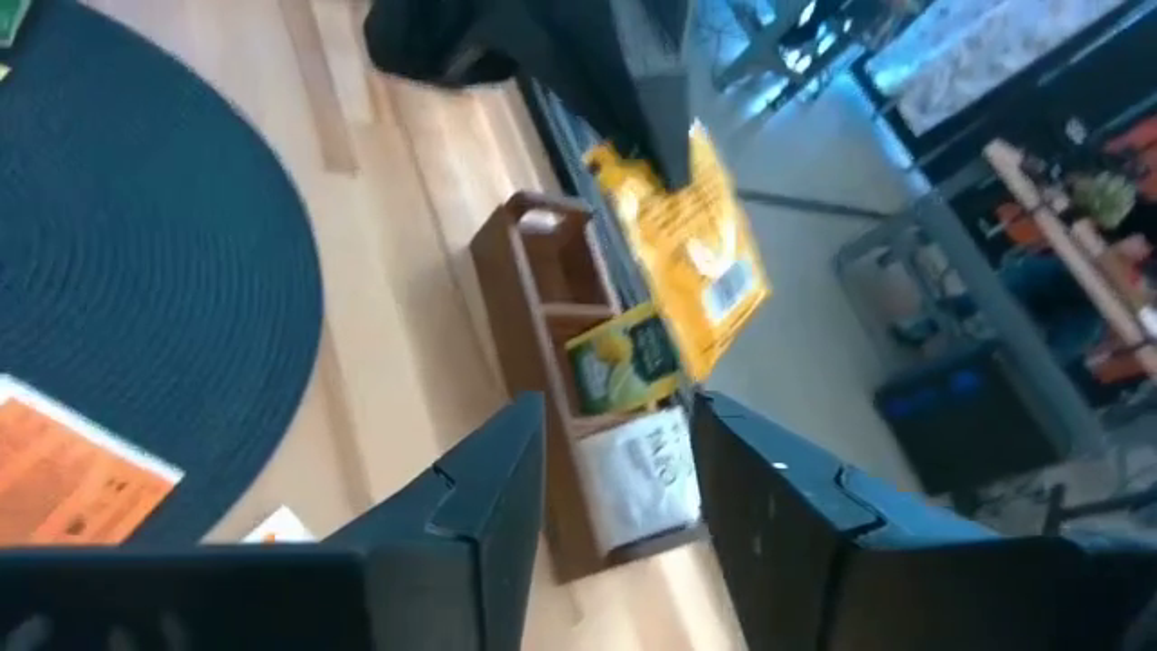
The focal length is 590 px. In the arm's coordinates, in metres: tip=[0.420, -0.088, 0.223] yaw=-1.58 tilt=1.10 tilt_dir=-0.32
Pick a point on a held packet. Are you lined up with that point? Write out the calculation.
Held packet: pixel (693, 245)
Going straight down, the gripper lands at: (337, 623)
Offset right in the image ≈ 0.038 m
Offset up in the image ≈ 0.077 m
Image right, in the arm's axes = (cos(yaw), sin(yaw)) = (cos(-1.58), sin(-1.58)) = (-0.009, -1.000)
Image up, in the arm's axes = (-sin(yaw), cos(yaw)) = (1.000, -0.009)
Move = offset right × image right + offset up × image up = 0.038 × (-0.009, -1.000) + 0.077 × (1.000, -0.009) = (0.077, -0.039) m
New position = tip + move = (0.420, -0.088) + (0.077, -0.039) = (0.497, -0.127) m
Length of the move = √(0.077² + (-0.039)²) = 0.086 m
Lined up (within 0.02 m)? 0.086 ≥ 0.02, so no
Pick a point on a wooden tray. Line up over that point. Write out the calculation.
Wooden tray: pixel (519, 319)
Going straight down, the gripper lands at: (337, 623)
Offset right in the image ≈ 0.064 m
Offset up in the image ≈ 0.181 m
Image right, in the arm's axes = (cos(yaw), sin(yaw)) = (cos(-1.58), sin(-1.58)) = (-0.009, -1.000)
Image up, in the arm's axes = (-sin(yaw), cos(yaw)) = (1.000, -0.009)
Move = offset right × image right + offset up × image up = 0.064 × (-0.009, -1.000) + 0.181 × (1.000, -0.009) = (0.180, -0.066) m
New position = tip + move = (0.420, -0.088) + (0.180, -0.066) = (0.600, -0.154) m
Length of the move = √(0.180² + (-0.066)²) = 0.192 m
Lined up before the move (within 0.02 m)? 0.192 ≥ 0.02, so no
